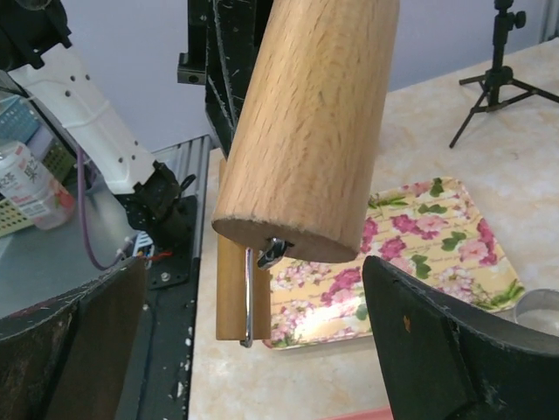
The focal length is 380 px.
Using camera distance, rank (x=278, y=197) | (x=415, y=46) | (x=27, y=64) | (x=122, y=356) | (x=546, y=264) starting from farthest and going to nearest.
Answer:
(x=415, y=46) > (x=546, y=264) > (x=27, y=64) > (x=122, y=356) > (x=278, y=197)

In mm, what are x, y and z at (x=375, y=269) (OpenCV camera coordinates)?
(33, 20, 130)

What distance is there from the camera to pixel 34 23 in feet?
1.271

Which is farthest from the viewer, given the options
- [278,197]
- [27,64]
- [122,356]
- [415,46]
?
[415,46]

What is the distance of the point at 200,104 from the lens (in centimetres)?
81.5

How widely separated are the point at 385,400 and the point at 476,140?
0.421 meters

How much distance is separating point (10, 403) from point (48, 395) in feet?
0.043

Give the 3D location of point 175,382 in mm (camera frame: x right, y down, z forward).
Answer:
(-129, 215, 462)

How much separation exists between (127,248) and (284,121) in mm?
655

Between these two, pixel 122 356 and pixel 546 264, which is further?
pixel 546 264

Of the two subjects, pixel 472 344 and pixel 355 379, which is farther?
pixel 355 379

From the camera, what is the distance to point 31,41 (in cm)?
38.8

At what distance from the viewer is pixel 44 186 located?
732 mm

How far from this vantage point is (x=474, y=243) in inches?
18.59

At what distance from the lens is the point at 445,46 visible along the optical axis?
2.515 feet

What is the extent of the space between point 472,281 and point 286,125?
1.442 ft

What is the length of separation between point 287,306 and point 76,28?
2.075 ft

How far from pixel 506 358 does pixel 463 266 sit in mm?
435

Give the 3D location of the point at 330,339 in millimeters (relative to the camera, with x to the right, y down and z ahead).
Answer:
(58, 149, 437)

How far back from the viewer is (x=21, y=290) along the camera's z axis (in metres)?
0.672

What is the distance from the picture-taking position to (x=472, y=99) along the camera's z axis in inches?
26.43

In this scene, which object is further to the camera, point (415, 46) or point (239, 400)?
point (415, 46)

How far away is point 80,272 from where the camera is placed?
25.97 inches
